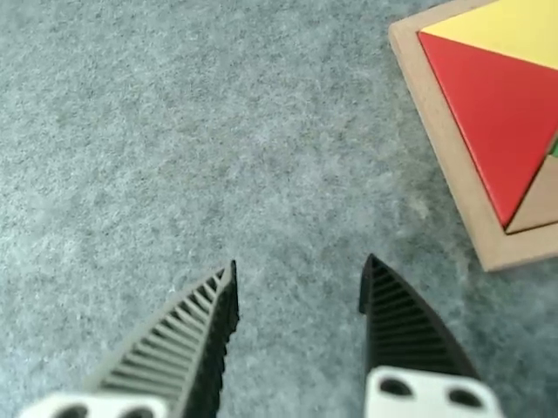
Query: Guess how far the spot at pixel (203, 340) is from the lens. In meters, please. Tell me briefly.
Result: The camera is 0.090m from the spot at pixel (203, 340).
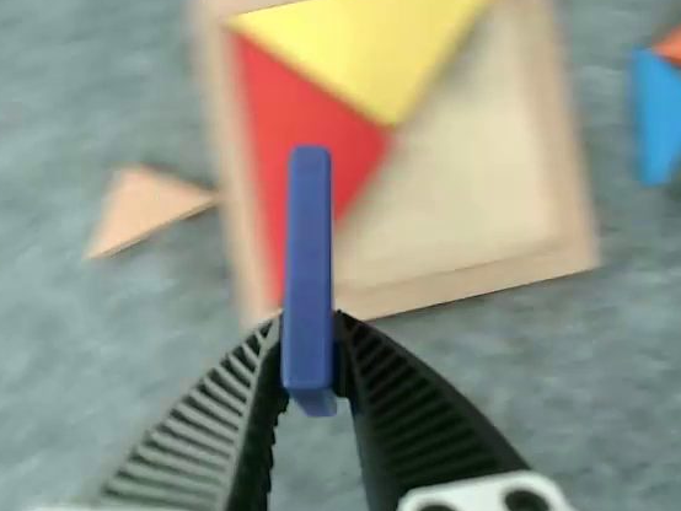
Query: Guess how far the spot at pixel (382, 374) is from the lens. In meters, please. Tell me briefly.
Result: The camera is 0.106m from the spot at pixel (382, 374).
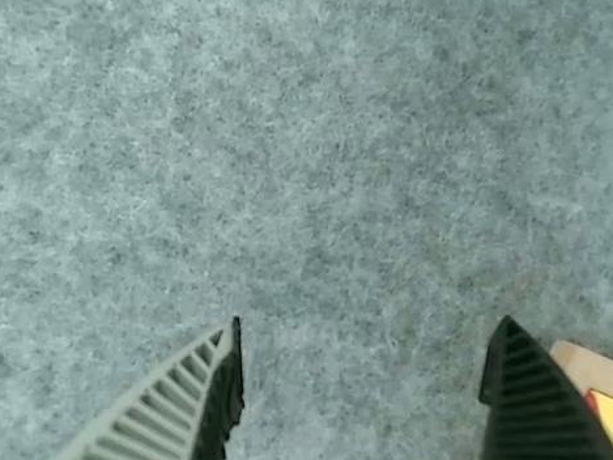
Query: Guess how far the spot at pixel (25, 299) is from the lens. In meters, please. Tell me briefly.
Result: The camera is 0.149m from the spot at pixel (25, 299).
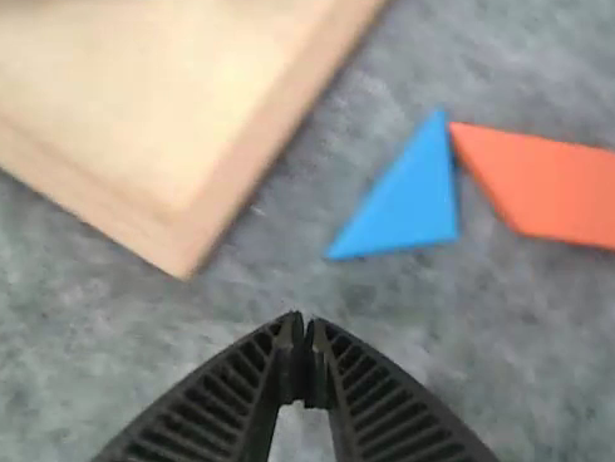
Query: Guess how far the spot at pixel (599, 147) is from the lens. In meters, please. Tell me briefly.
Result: The camera is 0.157m from the spot at pixel (599, 147).
